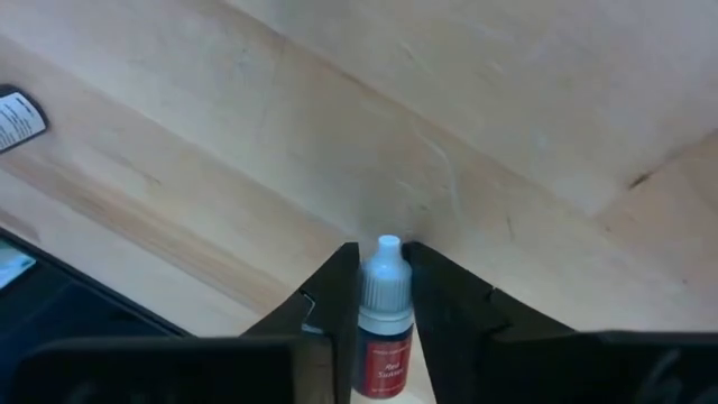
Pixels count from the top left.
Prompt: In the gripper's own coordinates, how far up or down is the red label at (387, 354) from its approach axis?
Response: 1.5cm down

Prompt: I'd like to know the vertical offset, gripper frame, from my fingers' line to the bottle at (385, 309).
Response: 0.2cm down

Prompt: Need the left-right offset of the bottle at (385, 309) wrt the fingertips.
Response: 0.3cm to the left

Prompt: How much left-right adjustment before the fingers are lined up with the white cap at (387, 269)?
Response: 0.3cm to the left

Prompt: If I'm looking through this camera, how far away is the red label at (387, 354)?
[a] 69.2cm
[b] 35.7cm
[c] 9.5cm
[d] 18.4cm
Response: c

